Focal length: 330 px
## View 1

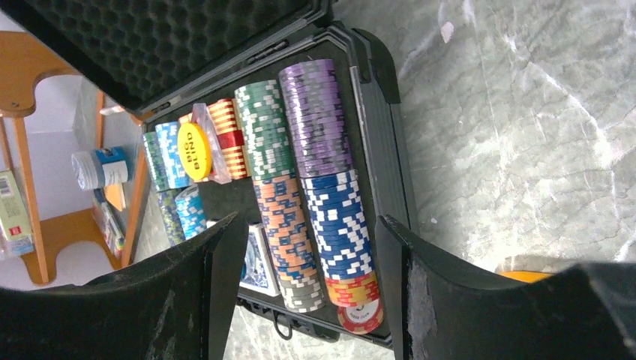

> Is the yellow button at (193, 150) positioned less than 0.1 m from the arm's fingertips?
no
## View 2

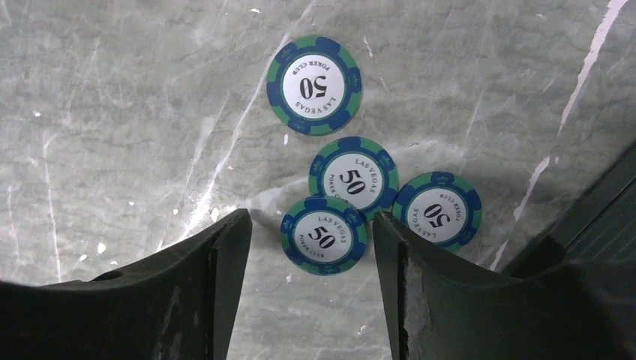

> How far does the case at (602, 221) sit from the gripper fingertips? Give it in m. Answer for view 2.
Close to 0.112 m.
